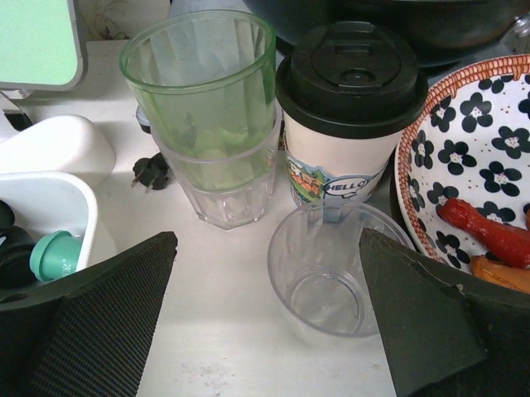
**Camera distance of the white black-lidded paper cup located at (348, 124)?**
About 0.167 meters

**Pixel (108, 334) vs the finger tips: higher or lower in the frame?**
Lower

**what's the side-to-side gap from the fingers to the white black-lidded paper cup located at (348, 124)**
0.047 meters to the right

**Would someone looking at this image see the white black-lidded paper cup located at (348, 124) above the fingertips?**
Yes

